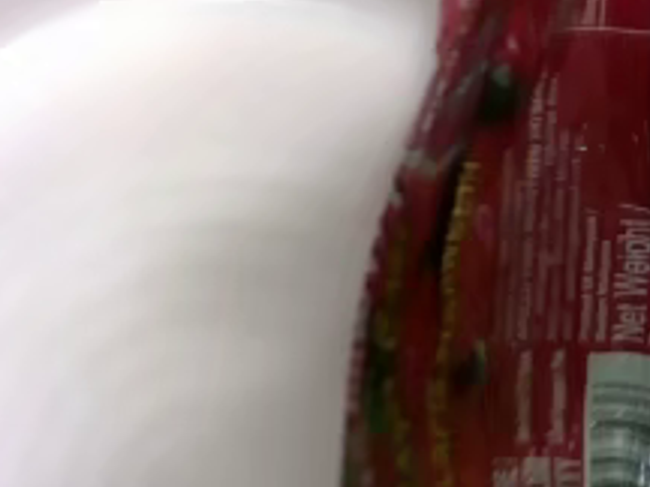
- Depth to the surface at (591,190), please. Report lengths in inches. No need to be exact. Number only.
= 5
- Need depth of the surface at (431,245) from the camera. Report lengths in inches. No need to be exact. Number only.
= 5
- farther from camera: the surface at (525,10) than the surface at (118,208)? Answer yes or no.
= No.
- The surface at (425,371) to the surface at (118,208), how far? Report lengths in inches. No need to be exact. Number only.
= 3
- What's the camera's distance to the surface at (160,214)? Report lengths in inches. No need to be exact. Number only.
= 6
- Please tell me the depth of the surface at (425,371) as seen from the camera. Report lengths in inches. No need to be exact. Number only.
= 5
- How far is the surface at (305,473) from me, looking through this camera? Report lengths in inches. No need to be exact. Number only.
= 6
